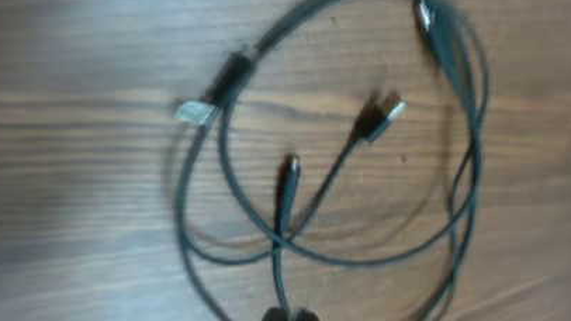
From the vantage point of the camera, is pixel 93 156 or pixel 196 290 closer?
pixel 93 156

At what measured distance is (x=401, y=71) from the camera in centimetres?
27.0

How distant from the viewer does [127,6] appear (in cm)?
20.3

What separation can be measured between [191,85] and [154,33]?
0.096 ft

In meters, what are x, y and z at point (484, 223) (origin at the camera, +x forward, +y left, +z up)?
(0.341, -0.151, -0.048)

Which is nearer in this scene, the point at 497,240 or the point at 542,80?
the point at 542,80

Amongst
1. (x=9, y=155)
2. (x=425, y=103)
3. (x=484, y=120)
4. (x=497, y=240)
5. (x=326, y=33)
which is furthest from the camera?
(x=497, y=240)

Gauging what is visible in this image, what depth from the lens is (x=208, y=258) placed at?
257 mm

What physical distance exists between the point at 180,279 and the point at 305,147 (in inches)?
4.00

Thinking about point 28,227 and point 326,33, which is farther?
point 326,33

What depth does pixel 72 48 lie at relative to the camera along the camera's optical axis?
0.654 feet

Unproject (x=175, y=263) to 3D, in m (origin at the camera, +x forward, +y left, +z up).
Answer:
(0.250, 0.060, -0.057)

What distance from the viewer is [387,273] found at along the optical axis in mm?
317

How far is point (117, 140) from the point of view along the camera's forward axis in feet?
0.72

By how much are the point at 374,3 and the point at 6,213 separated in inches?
8.30

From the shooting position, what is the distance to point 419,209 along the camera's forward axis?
1.016 ft

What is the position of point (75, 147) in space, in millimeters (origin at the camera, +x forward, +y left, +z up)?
(212, 96, 6)

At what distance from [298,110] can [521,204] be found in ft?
0.70

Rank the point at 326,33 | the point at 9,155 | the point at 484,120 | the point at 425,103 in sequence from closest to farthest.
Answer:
1. the point at 9,155
2. the point at 326,33
3. the point at 425,103
4. the point at 484,120

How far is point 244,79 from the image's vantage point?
0.754 feet

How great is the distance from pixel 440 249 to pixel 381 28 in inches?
6.66

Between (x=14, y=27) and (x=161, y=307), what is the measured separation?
0.16 m

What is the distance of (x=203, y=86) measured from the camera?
226 mm
